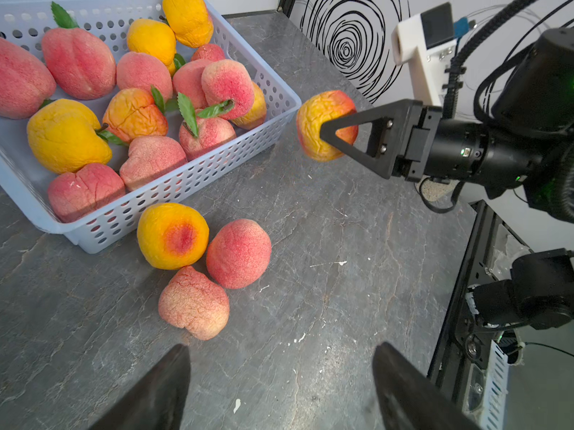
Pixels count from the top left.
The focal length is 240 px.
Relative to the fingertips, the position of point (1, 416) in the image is lower.
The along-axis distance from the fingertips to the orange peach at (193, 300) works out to 0.103 meters.
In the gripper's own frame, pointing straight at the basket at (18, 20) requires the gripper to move up.
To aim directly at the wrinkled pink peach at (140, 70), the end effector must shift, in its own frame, up.
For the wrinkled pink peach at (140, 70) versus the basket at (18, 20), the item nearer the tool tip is the wrinkled pink peach.
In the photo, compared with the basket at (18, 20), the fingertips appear lower.
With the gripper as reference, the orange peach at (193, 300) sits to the left.
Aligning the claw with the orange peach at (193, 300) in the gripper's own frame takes 0.080 meters left and 0.077 meters down.
